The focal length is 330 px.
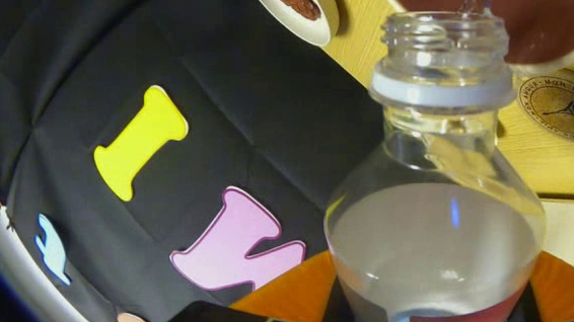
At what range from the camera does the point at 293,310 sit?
0.103 metres

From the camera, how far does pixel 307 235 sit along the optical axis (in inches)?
26.56

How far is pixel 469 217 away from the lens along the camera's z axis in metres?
0.075

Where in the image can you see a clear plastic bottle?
[436,210]

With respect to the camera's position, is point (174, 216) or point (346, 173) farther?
point (174, 216)

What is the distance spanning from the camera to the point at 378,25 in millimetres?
349

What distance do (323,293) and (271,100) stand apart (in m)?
0.616

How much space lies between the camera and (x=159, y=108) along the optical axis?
0.759 metres

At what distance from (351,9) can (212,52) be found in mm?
458

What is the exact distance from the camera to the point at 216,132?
72.1cm

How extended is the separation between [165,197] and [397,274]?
2.446 feet

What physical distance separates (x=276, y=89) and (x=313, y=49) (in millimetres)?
128

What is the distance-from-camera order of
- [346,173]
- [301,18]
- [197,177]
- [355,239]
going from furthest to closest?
[197,177] → [346,173] → [301,18] → [355,239]

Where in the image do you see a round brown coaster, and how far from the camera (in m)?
(571, 107), 0.187 m

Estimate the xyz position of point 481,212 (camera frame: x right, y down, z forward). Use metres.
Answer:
(0.048, 0.017, 0.074)

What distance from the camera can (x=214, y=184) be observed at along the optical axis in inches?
28.36

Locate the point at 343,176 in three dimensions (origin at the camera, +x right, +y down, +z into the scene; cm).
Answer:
(11.1, 3.6, 65.9)

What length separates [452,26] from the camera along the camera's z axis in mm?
63
